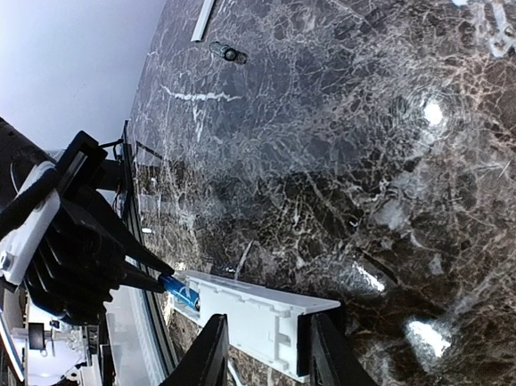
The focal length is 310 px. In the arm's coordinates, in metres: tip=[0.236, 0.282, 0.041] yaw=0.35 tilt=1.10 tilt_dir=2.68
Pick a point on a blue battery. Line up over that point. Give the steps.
Blue battery: at (173, 285)
Where the gripper would land: (292, 323)
Gap right in the image ≈ -0.112 m
Gap up in the image ≈ 0.003 m
Image right, in the arm's axes = (cos(yaw), sin(yaw)) = (cos(0.35), sin(0.35)) = (0.939, 0.343)
Image up, in the arm's axes = (-sin(yaw), cos(yaw)) = (-0.343, 0.939)
Move = gap right × image right + gap up × image up = -0.112 × (0.939, 0.343) + 0.003 × (-0.343, 0.939) = (-0.106, -0.036) m
Goal = tip + move = (0.236, 0.282) + (-0.106, -0.036) = (0.130, 0.246) m
Distance to move = √((-0.106)² + (-0.036)²) = 0.112 m
Lined up already (within 0.02 m)? 0.112 ≥ 0.02, so no
